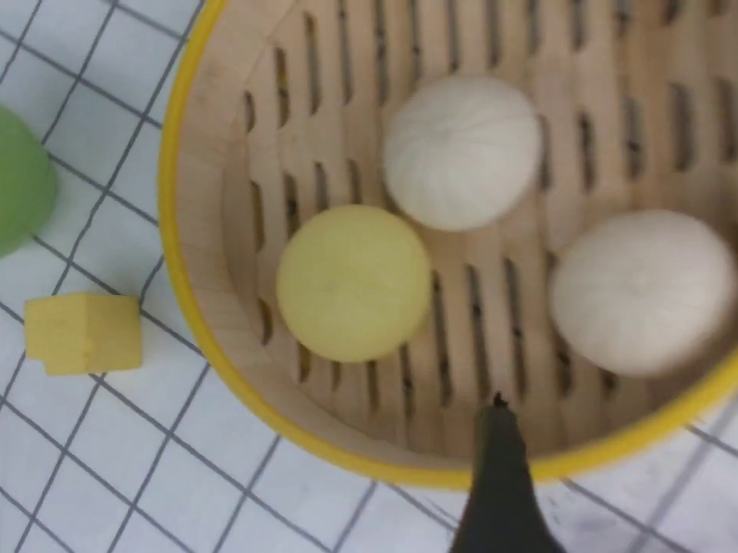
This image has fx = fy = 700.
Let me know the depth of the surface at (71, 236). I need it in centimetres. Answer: 37 cm
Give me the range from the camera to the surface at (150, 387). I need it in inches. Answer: 13 in
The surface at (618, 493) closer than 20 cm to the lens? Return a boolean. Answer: false
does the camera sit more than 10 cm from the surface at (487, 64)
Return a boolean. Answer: true
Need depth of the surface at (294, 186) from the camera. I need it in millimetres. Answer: 292 mm
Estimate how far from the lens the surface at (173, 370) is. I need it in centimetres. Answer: 34 cm
